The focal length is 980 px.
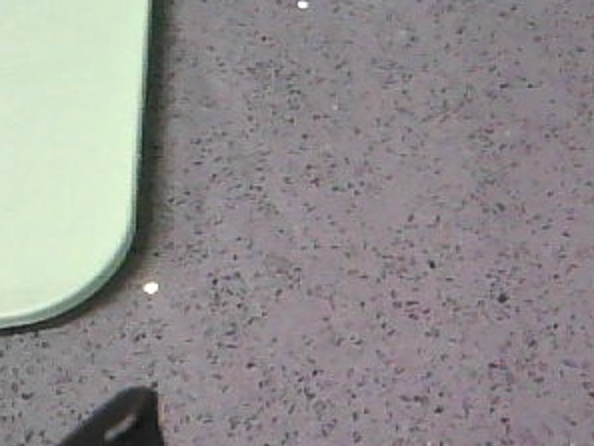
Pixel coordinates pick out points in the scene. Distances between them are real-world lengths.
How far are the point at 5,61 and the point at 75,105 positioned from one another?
0.143ft

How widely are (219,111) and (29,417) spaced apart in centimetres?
13.2

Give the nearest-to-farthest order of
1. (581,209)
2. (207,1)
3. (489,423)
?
1. (489,423)
2. (581,209)
3. (207,1)

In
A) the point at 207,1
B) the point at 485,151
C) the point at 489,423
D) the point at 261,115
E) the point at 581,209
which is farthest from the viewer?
the point at 207,1

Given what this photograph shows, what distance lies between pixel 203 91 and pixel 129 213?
7.1cm

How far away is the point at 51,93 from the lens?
40.4cm

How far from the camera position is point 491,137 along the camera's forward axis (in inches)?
14.04

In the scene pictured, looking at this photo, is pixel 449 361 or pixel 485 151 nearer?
pixel 449 361

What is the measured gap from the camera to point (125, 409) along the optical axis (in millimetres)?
110

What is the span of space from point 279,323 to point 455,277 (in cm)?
6.0

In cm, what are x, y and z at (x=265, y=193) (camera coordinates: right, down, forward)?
(-1.1, -1.1, 35.9)

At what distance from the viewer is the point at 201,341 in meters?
0.33

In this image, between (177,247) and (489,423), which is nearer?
(489,423)

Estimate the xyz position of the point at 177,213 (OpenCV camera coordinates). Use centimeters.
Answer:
(-4.2, -0.4, 36.0)

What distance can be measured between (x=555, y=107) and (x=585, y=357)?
0.10 m

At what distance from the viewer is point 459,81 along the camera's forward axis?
1.231 ft

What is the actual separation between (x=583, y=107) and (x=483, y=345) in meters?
0.11

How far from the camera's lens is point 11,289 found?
0.35 meters

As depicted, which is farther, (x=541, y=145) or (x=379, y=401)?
(x=541, y=145)

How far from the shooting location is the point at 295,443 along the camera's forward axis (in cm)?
30.1

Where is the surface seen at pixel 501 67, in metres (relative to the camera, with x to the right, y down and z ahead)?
(0.079, -0.061, 0.376)

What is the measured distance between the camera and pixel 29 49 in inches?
16.61

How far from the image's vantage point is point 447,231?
335mm
